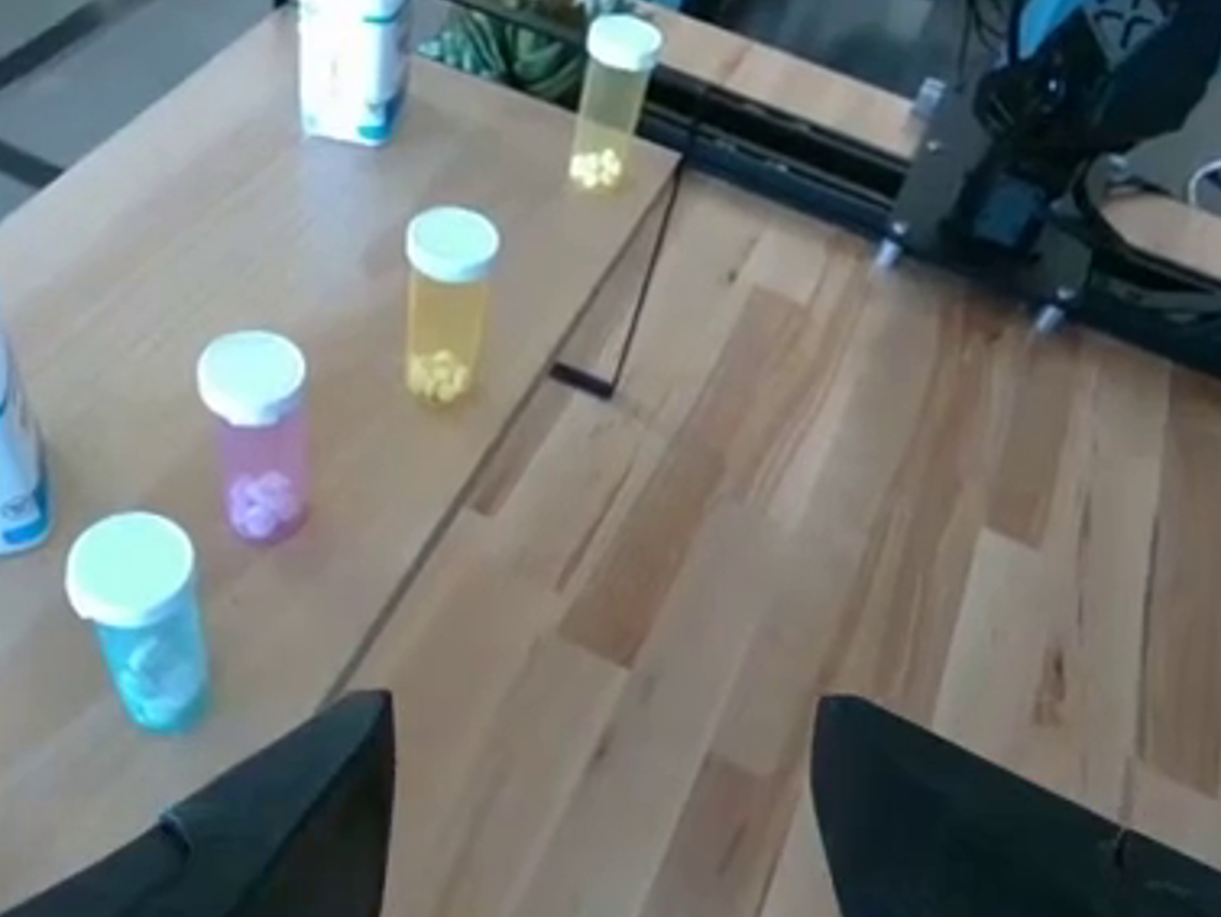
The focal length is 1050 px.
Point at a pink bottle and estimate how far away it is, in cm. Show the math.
Location: (251, 364)
Endpoints: (220, 438), (304, 435)
Span in the image = sqrt((304 - 220)^2 + (438 - 435)^2) = 84 px
Actual span ≈ 2.2 cm
Depth = focal length * actual span / span in the image = 1050 * 2.2 / 84 = 27.5 cm
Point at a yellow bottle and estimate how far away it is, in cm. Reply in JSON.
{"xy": [451, 234], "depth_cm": 30.8}
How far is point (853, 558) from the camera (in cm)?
52.8
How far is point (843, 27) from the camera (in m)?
2.43
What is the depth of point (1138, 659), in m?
0.52
